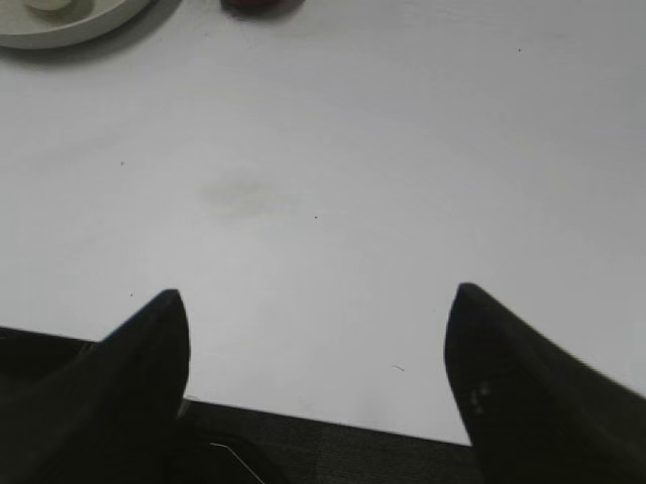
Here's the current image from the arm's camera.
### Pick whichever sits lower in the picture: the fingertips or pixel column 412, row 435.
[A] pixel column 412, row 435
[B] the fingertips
A

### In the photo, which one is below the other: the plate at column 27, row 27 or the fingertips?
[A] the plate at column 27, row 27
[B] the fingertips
B

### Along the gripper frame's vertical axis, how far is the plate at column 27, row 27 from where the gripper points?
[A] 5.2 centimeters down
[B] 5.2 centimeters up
B

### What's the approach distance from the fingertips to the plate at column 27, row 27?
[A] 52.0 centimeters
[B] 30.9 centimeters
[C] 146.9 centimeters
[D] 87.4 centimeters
B

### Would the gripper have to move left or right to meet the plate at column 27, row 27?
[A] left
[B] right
A

